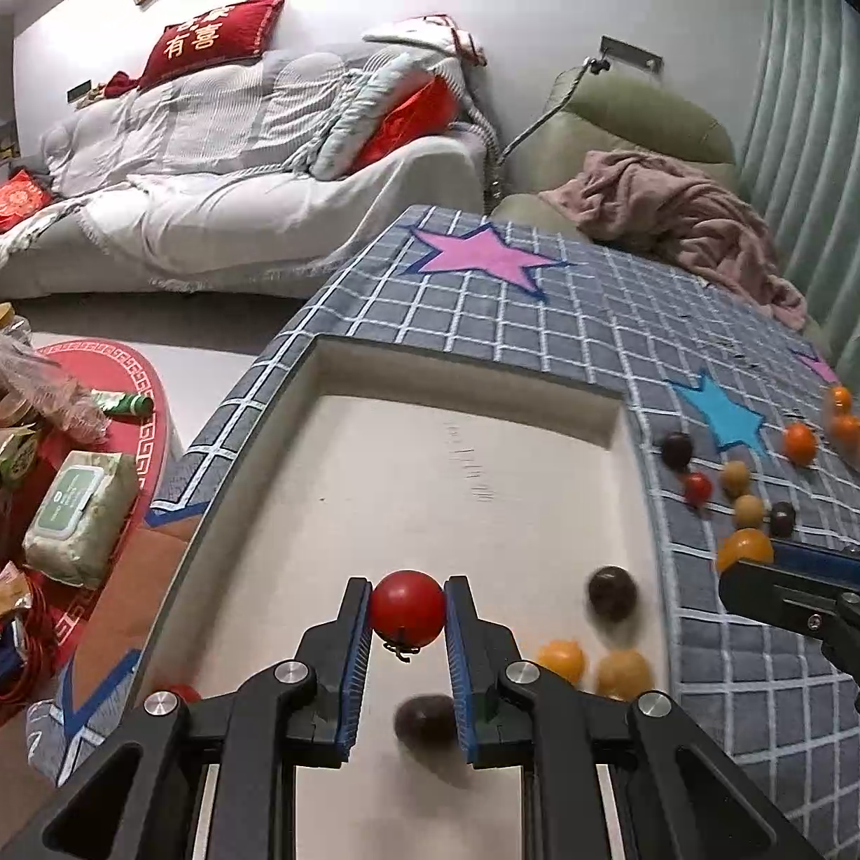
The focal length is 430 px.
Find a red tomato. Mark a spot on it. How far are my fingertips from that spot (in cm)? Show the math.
Where the fingertips would meet: pixel (408, 591), depth ≈ 13.1 cm
Red tomato: pixel (409, 608), depth ≈ 10.7 cm
Ahead = object depth - fingertip depth = 10.7 - 13.1 = -2.4 cm
Right of the fingertips ≈ 0.0 cm
Down from the fingertips ≈ -0.2 cm
Straight-line distance = sqrt(ahead^2 + right^2 + down^2) = sqrt((-2.4)^2 + 0.0^2 + (-0.2)^2) = 2.4 cm
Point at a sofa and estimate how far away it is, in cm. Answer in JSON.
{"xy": [265, 175], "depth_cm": 100.7}
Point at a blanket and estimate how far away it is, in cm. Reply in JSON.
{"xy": [669, 202], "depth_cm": 72.2}
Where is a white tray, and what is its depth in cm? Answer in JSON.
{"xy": [459, 448], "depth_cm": 25.7}
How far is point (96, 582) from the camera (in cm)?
35.0
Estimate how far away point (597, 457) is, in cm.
26.3
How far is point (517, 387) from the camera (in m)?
0.27
